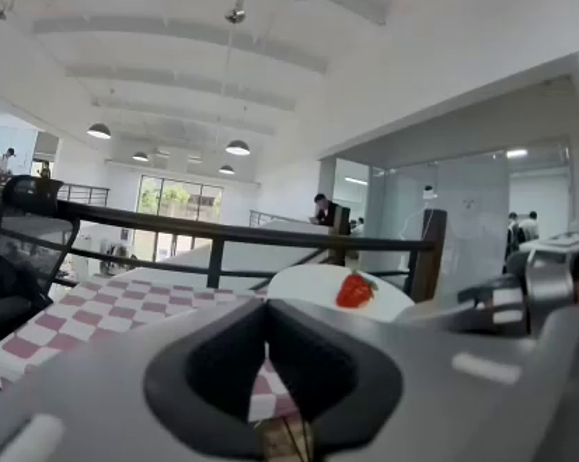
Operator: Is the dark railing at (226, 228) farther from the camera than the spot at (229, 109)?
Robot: no
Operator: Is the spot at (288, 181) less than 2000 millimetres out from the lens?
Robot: no
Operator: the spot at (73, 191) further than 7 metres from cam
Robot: no
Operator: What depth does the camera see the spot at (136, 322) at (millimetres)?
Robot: 522 millimetres
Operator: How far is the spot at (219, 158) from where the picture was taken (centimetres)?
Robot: 538 centimetres
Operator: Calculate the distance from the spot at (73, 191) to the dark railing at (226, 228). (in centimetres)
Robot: 565 centimetres
